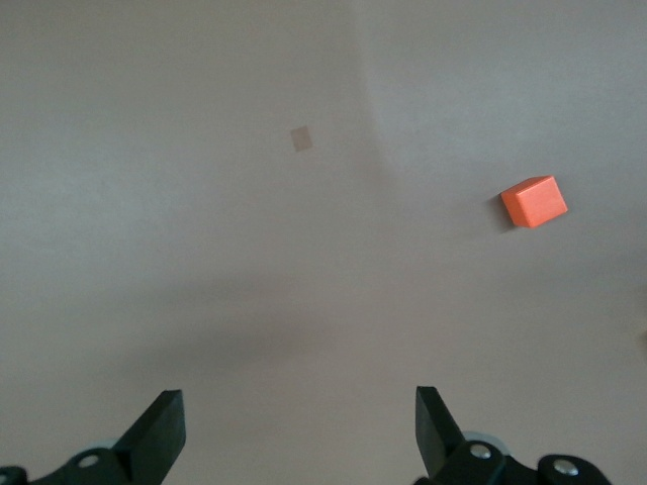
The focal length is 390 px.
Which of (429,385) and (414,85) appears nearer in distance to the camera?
(414,85)

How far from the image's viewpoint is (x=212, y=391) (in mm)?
566

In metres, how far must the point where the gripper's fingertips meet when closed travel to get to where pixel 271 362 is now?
0.41

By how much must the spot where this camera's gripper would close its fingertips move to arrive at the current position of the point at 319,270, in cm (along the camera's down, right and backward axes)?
(-3.0, 0.1, -37.4)

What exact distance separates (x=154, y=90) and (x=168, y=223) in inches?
6.97

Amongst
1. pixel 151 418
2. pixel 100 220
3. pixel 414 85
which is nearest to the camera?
pixel 151 418

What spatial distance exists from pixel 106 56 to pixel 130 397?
0.48m

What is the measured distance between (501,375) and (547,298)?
0.12m

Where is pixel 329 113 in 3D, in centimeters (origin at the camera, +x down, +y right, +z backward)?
(-17.4, 0.3, -51.0)

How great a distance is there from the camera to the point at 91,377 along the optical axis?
1.872ft

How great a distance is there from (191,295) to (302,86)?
1.056 feet

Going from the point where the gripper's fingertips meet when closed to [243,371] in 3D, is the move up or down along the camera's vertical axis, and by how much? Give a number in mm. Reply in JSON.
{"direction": "down", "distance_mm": 116}

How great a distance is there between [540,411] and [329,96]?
0.53m

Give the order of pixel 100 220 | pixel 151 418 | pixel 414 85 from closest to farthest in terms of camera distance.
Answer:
pixel 151 418
pixel 414 85
pixel 100 220

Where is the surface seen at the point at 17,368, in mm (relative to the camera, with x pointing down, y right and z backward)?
(179, -455, -573)

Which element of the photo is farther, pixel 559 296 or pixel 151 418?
pixel 559 296

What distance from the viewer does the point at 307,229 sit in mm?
531

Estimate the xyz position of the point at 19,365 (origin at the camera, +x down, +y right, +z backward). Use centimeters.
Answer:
(17.4, -45.2, -57.2)

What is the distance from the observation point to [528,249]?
0.52 meters

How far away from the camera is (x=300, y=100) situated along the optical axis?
0.51m

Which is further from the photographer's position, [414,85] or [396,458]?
[396,458]

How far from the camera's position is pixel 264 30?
49.9 cm

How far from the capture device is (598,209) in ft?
1.69

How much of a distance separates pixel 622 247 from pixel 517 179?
170 millimetres

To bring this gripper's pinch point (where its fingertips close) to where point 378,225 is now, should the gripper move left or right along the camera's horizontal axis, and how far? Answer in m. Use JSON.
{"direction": "right", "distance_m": 0.080}

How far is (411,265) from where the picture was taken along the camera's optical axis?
0.53m

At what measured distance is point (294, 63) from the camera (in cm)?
50.3
